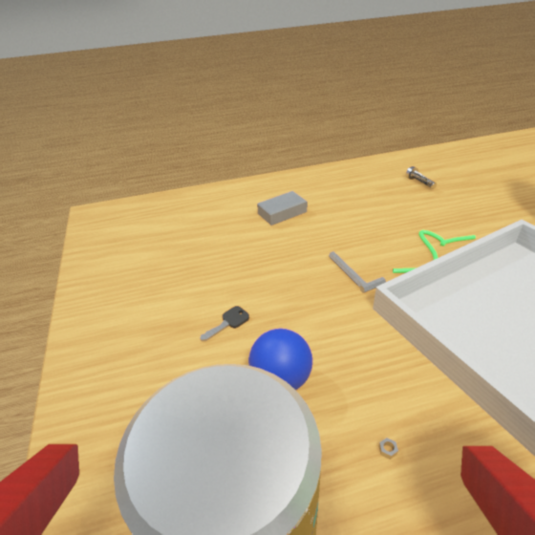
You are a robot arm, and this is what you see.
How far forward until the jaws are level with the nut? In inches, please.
5.4

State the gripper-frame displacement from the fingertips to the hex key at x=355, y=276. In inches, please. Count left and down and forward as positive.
[-2.9, -0.3, +10.3]

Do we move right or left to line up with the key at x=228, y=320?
left

